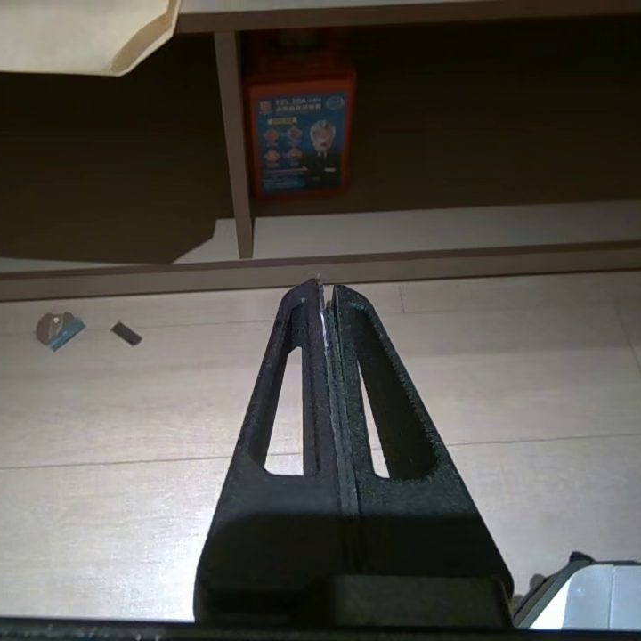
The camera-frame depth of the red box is 71.6 centimeters.
